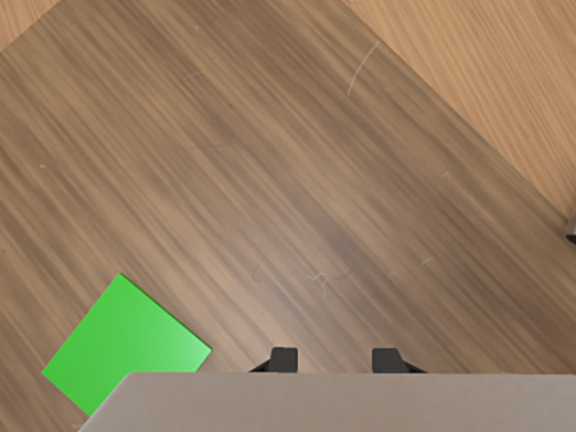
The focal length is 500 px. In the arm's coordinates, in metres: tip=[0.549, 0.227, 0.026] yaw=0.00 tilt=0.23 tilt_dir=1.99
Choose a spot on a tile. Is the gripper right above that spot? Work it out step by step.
Tile: pixel (121, 345)
Where the gripper would land: (341, 320)
Gap right in the picture ≈ -0.120 m
Gap up in the picture ≈ -0.015 m
Picture right, in the arm's axes = (cos(yaw), sin(yaw)) = (cos(0.00), sin(0.00)) = (1.000, 0.000)
Picture up, in the arm's axes = (-sin(yaw), cos(yaw)) = (0.000, 1.000)
Move = gap right * picture right + gap up * picture up = -0.120 * (1.000, 0.000) + (-0.015) * (0.000, 1.000) = (-0.120, -0.015) m
Goal = tip + move = (0.549, 0.227) + (-0.120, -0.015) = (0.429, 0.212) m
Length of the move = sqrt((-0.120)^2 + (-0.015)^2) = 0.121 m
Lined up (within 0.02 m)? 0.121 >= 0.02, so no
